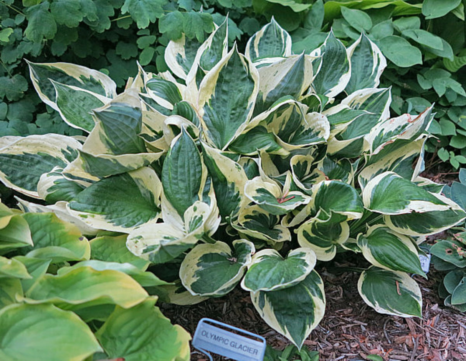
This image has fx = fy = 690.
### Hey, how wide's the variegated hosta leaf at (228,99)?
8.3 centimetres

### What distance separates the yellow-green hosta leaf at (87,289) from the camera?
76.6 centimetres

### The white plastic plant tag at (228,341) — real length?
9.3 centimetres

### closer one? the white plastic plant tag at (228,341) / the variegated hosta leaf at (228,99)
the white plastic plant tag

